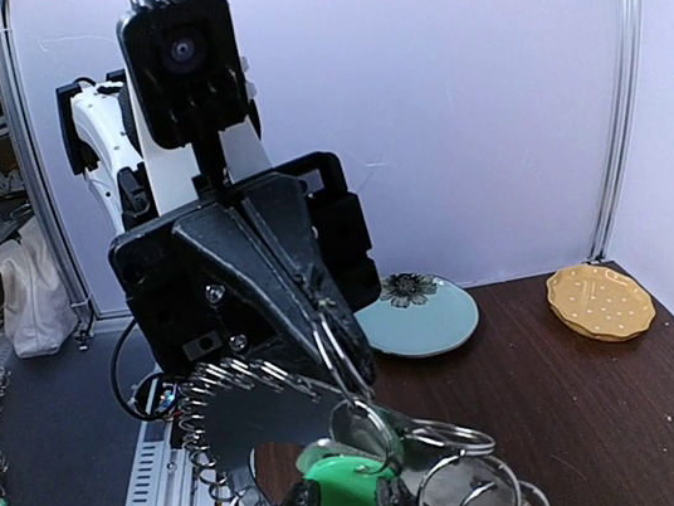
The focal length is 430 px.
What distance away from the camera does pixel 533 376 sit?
517 mm

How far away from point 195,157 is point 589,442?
509 mm

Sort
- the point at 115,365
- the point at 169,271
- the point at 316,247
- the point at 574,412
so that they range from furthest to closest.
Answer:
1. the point at 115,365
2. the point at 574,412
3. the point at 169,271
4. the point at 316,247

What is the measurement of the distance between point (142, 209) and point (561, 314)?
592mm

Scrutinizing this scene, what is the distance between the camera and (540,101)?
25.02 inches

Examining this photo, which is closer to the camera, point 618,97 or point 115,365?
point 115,365

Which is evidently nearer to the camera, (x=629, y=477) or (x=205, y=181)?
(x=205, y=181)

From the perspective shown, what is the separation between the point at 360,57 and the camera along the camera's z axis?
0.57 m

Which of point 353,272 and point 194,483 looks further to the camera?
point 194,483

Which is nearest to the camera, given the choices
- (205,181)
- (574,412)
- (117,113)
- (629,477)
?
(205,181)

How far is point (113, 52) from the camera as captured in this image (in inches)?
19.92

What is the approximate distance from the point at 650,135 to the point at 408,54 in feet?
1.50

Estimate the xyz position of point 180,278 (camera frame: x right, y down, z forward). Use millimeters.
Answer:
(-56, 9, 147)

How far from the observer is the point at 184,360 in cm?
16.4

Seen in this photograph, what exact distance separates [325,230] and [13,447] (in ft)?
1.96

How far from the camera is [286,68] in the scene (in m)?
0.57

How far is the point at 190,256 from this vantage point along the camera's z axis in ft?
0.43

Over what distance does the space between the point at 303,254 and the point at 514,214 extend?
702 mm

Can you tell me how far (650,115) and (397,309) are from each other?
0.57 meters

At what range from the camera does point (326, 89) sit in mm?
593

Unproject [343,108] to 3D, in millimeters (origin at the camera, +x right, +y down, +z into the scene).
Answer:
(10, -214, 611)

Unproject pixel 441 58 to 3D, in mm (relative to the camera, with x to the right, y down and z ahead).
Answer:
(157, -294, 587)

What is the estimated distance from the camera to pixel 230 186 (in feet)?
0.54
